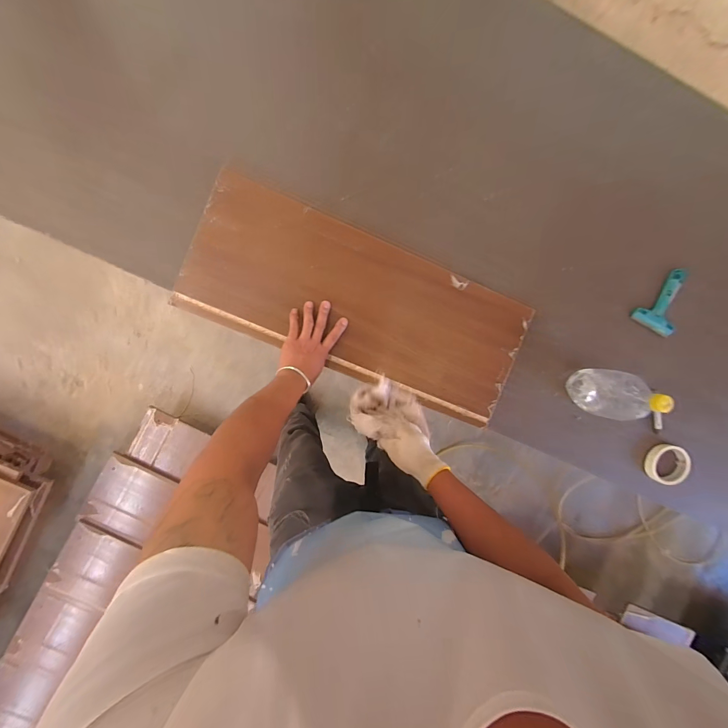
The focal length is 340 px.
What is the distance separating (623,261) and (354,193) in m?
0.749

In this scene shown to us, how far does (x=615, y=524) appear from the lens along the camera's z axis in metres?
1.467

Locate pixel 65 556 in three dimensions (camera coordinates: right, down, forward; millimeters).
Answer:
(-980, 634, 1089)

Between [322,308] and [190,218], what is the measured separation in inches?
11.76

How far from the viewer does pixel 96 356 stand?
122.6 centimetres

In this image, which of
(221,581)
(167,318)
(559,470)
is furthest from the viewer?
(559,470)

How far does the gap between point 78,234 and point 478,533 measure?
2.693 feet

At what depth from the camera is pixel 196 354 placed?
1.270 meters

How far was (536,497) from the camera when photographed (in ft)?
4.574

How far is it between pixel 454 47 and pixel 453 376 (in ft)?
2.163

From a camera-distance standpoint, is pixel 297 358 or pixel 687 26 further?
pixel 687 26

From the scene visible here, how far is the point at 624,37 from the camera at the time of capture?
1.245 meters

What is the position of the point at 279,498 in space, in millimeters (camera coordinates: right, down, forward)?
(-173, 278, 686)

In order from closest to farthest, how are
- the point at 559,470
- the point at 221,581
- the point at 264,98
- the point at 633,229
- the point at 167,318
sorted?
1. the point at 221,581
2. the point at 264,98
3. the point at 633,229
4. the point at 167,318
5. the point at 559,470

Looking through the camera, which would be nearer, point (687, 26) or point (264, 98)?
point (264, 98)

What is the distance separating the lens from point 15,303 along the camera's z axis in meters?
1.194

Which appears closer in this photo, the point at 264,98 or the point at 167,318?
the point at 264,98

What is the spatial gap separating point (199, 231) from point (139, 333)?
78.8 centimetres

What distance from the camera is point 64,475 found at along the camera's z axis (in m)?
1.206

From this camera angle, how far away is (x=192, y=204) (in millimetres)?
637

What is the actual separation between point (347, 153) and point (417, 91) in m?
0.202

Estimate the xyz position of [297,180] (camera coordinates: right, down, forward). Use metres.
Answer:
(-0.129, -0.355, 0.654)

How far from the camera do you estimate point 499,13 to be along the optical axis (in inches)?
26.62
